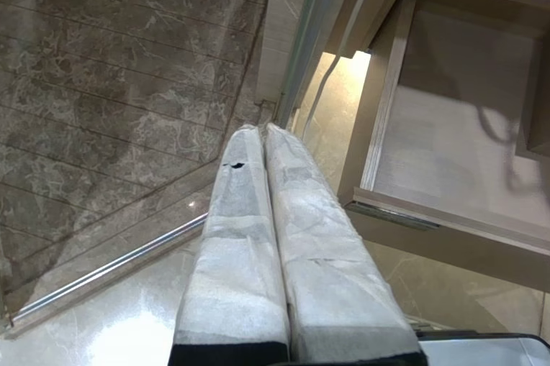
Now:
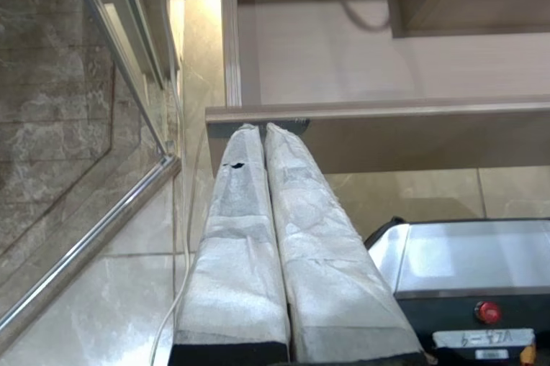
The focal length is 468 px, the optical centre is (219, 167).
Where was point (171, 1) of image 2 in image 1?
[322, 53]
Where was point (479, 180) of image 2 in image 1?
[543, 298]
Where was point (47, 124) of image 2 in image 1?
[168, 118]
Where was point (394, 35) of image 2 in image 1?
[517, 152]
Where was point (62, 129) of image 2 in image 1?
[180, 127]
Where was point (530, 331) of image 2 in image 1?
out of view
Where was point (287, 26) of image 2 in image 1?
[422, 112]
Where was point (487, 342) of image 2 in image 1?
out of view
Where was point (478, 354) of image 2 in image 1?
out of view
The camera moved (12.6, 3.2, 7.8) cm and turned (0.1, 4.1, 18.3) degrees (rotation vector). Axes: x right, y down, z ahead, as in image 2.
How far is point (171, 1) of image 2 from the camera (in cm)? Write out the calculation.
In image 1: (322, 53)
Lens distortion: small
Without the rotation = (322, 53) rotated by (-0.1, -4.1, -18.3) degrees = (248, 34)
Parallax in x = 248 - 171 = 77 px
Pixels from centre = 248 - 219 = 29 px
Depth = (focal length × move right - pixels from centre × move ahead) / parallax = (468 × 12.6 - 29 × 7.8) / 77 = (5896.8 - 226.2) / 77 = 5670.6 / 77 = 73.6 cm
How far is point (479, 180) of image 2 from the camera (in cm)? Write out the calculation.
In image 1: (543, 298)
Lens distortion: small
Without the rotation = (543, 298) rotated by (-0.1, -4.1, -18.3) degrees = (519, 195)
Parallax in x = 519 - 479 = 40 px
Pixels from centre = 519 - 219 = 300 px
Depth = (focal length × move right - pixels from centre × move ahead) / parallax = (468 × 12.6 - 300 × 7.8) / 40 = (5896.8 - 2340) / 40 = 3556.8 / 40 = 88.9 cm
